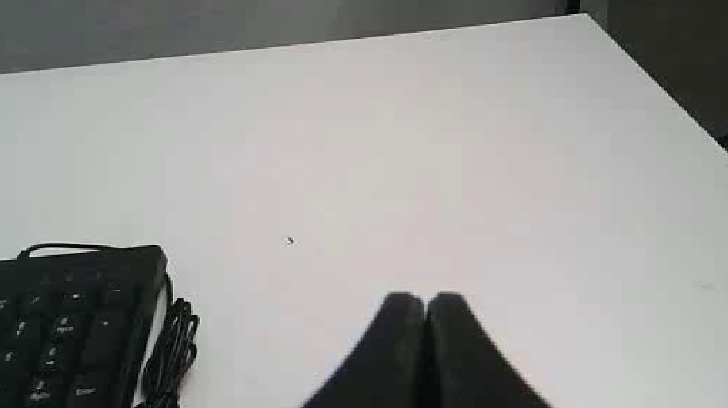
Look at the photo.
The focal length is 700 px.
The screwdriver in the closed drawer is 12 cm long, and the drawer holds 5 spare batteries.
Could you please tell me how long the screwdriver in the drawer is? The screwdriver in the drawer is 12 cm long.
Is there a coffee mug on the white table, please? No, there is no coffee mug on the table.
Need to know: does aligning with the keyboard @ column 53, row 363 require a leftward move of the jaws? Yes.
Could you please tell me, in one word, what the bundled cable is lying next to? Keyboard
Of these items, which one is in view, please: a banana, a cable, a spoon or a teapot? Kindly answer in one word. Cable
